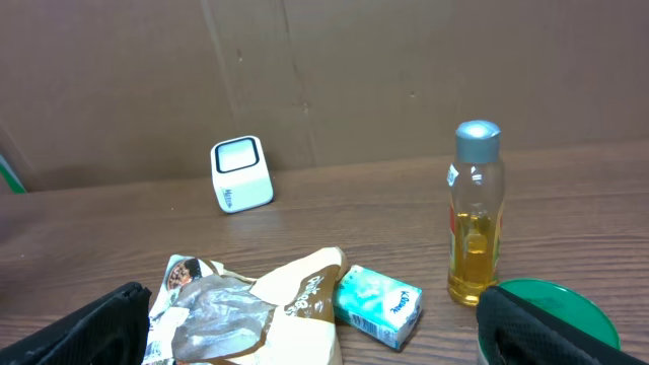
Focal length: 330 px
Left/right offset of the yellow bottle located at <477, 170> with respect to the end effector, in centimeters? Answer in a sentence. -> The left-right offset of the yellow bottle located at <477, 170> with respect to the end effector is 11.9 centimeters to the right.
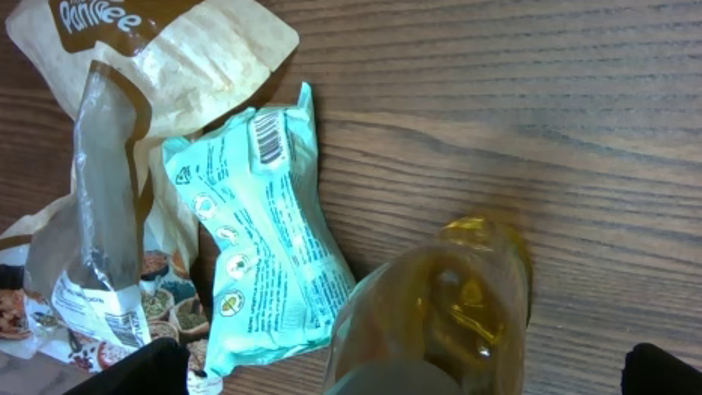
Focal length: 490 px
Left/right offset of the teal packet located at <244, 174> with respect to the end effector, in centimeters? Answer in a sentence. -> The left-right offset of the teal packet located at <244, 174> with respect to the end effector is 7.7 centimeters to the left.
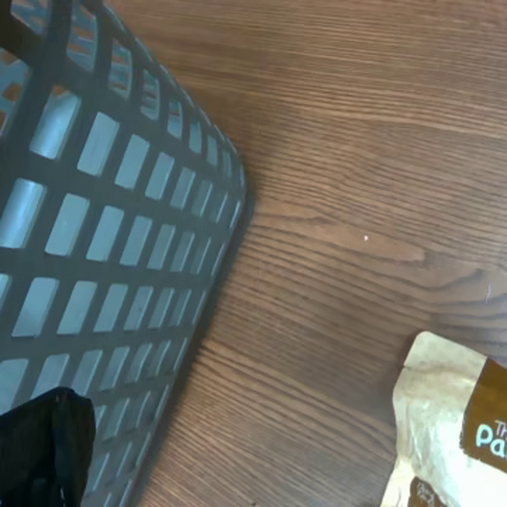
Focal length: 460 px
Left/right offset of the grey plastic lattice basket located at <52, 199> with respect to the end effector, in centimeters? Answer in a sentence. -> The left-right offset of the grey plastic lattice basket located at <52, 199> with respect to the end effector is 9.8 centimeters to the left.
